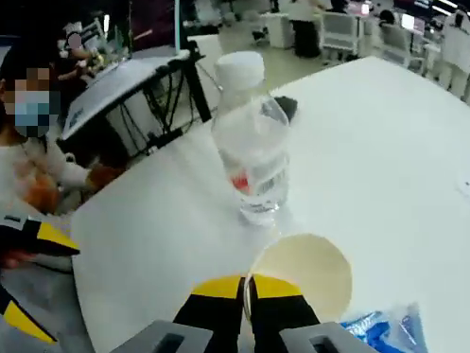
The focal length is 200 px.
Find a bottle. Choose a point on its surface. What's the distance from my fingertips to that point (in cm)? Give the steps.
Where the fingertips would meet: pixel (258, 261), depth ≈ 12.8 cm
Bottle: pixel (250, 128), depth ≈ 13.4 cm
Forward = object depth − fingertip depth = 13.4 − 12.8 = 0.6 cm
Right of the fingertips ≈ -0.5 cm
Down from the fingertips ≈ -9.1 cm
Distance = √(forward² + right² + down²) = √(0.6² + (-0.5)² + (-9.1)²) = 9.1 cm
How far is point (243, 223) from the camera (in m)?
0.236
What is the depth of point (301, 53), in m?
2.667
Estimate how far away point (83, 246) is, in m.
0.247
